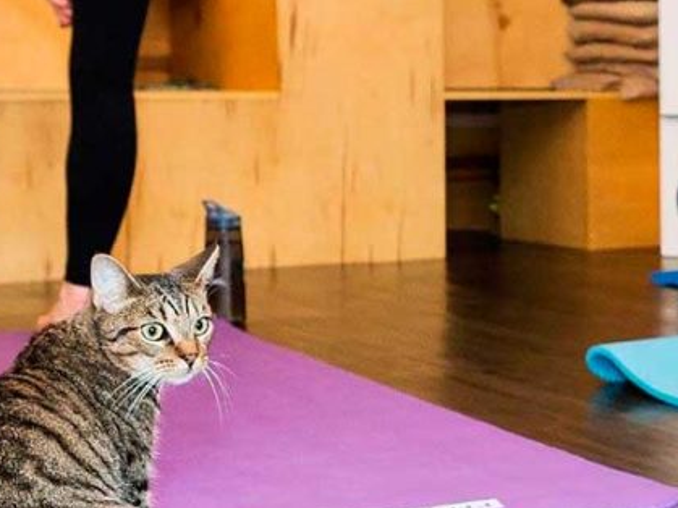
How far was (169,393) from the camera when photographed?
2.20m

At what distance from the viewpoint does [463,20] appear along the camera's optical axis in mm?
4206

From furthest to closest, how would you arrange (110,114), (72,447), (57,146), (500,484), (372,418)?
(57,146) → (110,114) → (372,418) → (500,484) → (72,447)

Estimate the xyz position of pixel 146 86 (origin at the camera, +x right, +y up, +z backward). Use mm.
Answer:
(-490, 428, -4147)

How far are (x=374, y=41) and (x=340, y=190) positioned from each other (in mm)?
373

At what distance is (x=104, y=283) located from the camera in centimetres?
131

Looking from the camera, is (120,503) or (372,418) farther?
(372,418)

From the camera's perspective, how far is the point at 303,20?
3.84 m

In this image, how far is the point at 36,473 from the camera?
3.90 ft

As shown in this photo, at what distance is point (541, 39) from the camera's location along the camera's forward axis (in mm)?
4295

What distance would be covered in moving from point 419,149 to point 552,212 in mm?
513

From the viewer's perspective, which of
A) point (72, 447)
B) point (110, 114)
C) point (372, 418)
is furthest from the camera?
point (110, 114)

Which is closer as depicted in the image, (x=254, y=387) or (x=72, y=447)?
(x=72, y=447)

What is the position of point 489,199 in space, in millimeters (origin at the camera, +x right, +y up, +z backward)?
(448, 161, -4791)

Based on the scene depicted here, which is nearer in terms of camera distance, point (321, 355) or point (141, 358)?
point (141, 358)

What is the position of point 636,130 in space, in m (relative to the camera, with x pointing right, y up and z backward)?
(0.78, 0.32, -4.19)

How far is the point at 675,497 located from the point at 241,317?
145 cm

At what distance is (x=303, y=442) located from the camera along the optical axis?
6.10 feet

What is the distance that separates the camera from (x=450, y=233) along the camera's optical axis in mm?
4644

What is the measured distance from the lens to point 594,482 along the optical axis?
1652 mm

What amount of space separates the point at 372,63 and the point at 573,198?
2.23 ft

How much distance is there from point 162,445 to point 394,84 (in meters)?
2.19

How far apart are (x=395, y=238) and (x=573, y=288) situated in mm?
756
